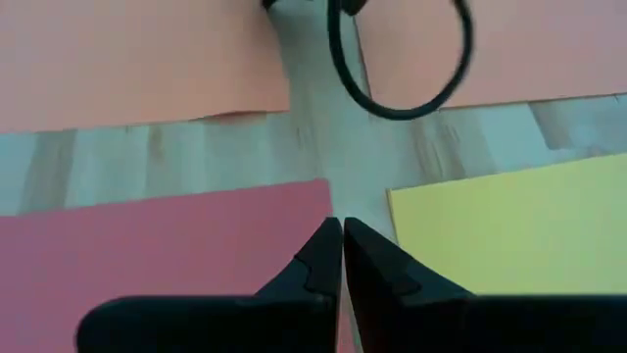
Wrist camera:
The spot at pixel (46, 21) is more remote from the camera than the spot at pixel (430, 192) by 5 centimeters.
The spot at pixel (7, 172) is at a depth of 23 centimeters.
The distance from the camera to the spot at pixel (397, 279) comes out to 6 centimeters.
